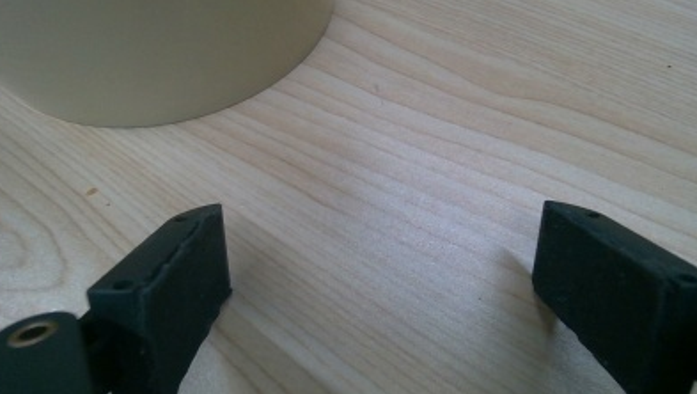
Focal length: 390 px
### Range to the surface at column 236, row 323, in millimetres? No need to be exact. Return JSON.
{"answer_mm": 96}

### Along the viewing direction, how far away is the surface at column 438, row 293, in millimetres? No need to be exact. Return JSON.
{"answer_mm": 99}

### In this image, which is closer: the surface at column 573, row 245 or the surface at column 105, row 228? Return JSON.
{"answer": "surface at column 573, row 245"}

